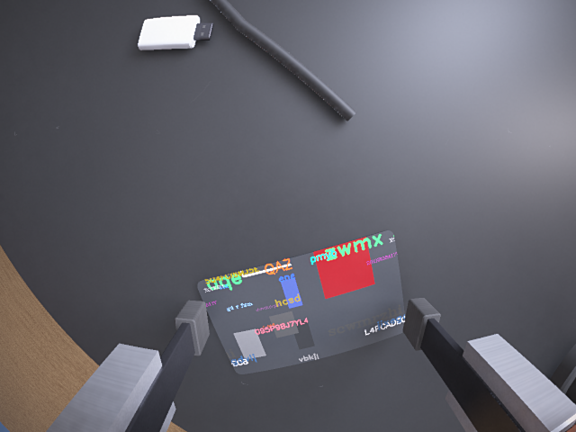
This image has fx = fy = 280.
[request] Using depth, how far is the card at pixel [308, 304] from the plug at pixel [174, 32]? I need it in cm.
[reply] ~12.7 cm
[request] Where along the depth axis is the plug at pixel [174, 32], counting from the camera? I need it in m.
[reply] Somewhere near 0.087 m.
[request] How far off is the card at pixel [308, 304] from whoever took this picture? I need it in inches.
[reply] The depth is 4.5 in.
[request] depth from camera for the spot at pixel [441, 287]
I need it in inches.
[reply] Depth: 4.5 in.
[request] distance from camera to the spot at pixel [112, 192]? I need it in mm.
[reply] About 103 mm.
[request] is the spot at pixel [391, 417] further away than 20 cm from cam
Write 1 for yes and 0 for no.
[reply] 0
